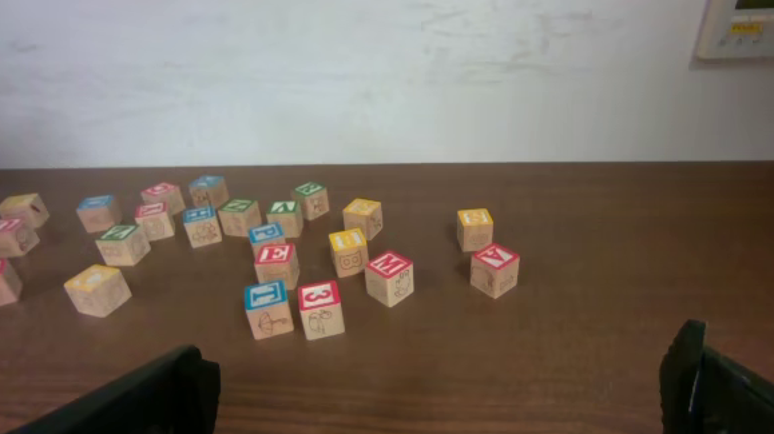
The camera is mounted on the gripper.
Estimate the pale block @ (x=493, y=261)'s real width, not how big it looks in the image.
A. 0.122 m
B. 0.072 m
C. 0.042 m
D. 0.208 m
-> C
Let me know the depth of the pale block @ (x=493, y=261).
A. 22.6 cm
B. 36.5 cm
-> B
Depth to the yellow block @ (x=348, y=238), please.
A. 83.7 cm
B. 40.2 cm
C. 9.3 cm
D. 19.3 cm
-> B
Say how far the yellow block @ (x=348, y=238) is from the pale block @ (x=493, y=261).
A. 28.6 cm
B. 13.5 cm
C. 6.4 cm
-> B
